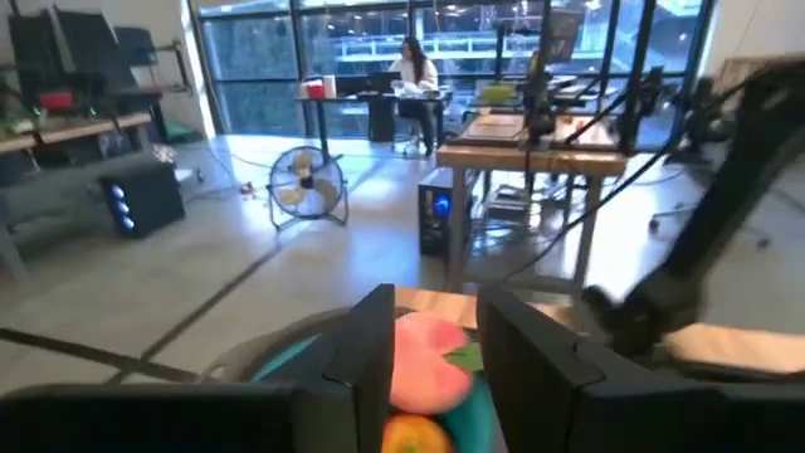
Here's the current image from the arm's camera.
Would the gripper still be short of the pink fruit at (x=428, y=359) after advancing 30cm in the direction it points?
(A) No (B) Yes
A

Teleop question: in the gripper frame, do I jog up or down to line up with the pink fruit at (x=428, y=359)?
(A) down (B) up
A

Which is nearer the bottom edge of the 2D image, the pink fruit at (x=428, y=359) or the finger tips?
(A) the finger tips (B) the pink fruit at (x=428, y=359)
B

